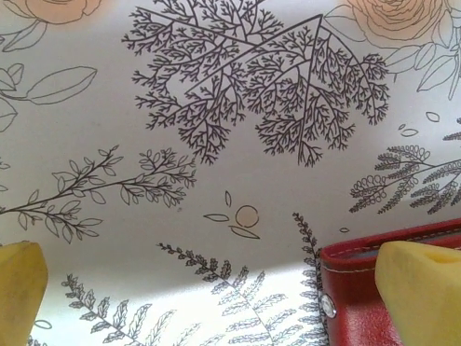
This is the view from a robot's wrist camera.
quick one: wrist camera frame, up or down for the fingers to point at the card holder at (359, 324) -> In the wrist camera image, pointing straight at the card holder requires the gripper to move down.
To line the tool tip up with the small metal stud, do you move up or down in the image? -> In the wrist camera frame, the gripper points at the small metal stud by going down.
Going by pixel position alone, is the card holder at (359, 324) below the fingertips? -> Yes.
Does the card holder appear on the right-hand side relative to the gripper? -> Yes.
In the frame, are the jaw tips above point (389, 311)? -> Yes.
